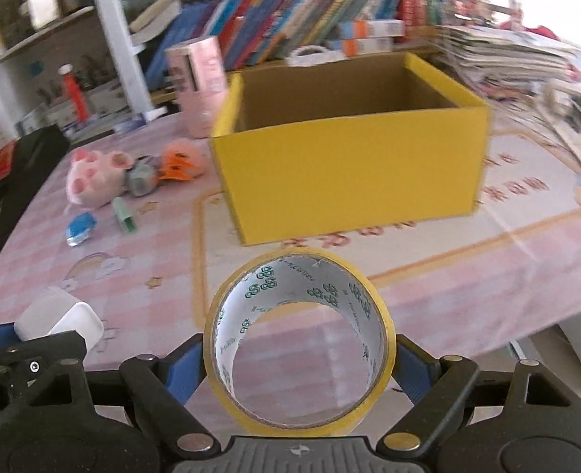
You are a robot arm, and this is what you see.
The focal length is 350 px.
Question: What is the depth value of the surface at (436, 79), in cm? Round it.
Answer: Close to 35 cm.

Question: Please tell me the depth of the surface at (415, 292) as seen from the camera. Measure in cm. Round it.
Answer: Roughly 27 cm.

Question: Compare the surface at (153, 393) with the surface at (85, 299): which one is closer to the camera?
Answer: Should be the surface at (153, 393).

Question: Tell me: the surface at (263, 186) or the surface at (50, 335), which is nearer the camera?
Answer: the surface at (50, 335)

